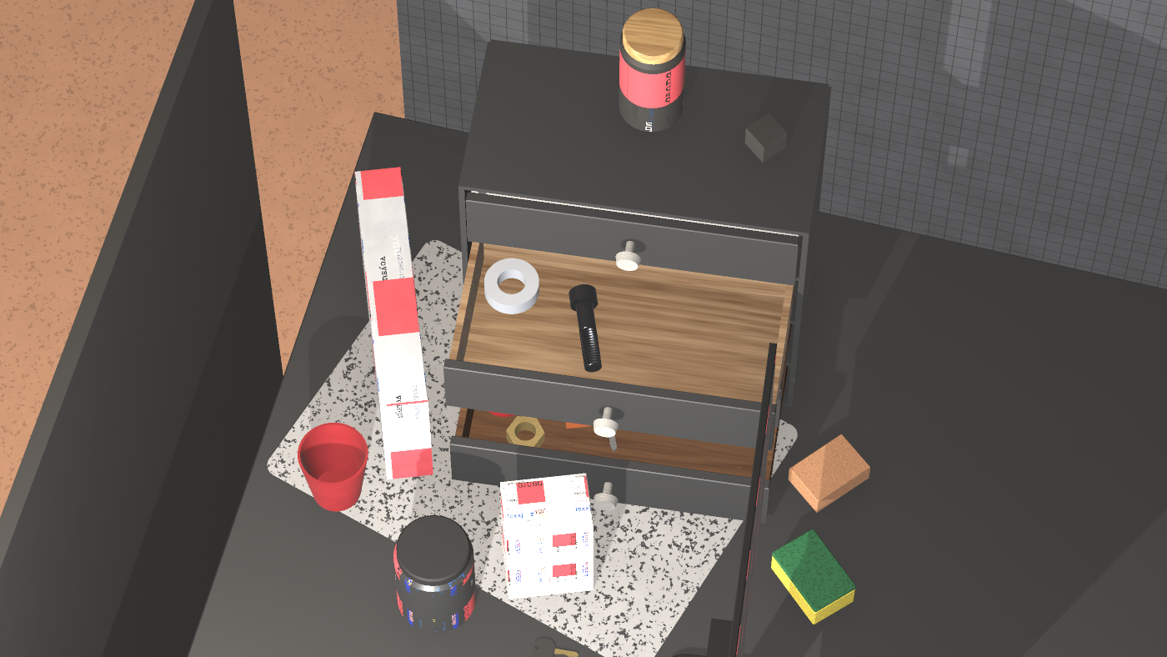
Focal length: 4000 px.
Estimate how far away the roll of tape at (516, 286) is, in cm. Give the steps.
Physical span ≈ 6.1 cm
Opposite edges: (484, 286), (538, 286)
Span in pixels = 538 - 484 = 54 px
Depth = focal length * physical span / span in pixels = 4000 * 6.1 / 54 = 451.9 cm
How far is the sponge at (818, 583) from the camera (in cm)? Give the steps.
Physical span ≈ 9.4 cm
Opposite edges: (788, 543), (837, 609)
Span in pixels = sqrt((837 - 788)^2 + (609 - 543)^2) = 82 px
Depth = focal length * physical span / span in pixels = 4000 * 9.4 / 82 = 458.5 cm
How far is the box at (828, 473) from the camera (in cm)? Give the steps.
Physical span ≈ 8.3 cm
Opposite edges: (800, 492), (858, 453)
Span in pixels = sqrt((858 - 800)^2 + (492 - 453)^2) = 70 px
Depth = focal length * physical span / span in pixels = 4000 * 8.3 / 70 = 474.3 cm
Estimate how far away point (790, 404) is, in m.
4.637
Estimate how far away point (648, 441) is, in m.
4.609
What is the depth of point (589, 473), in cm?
452.0
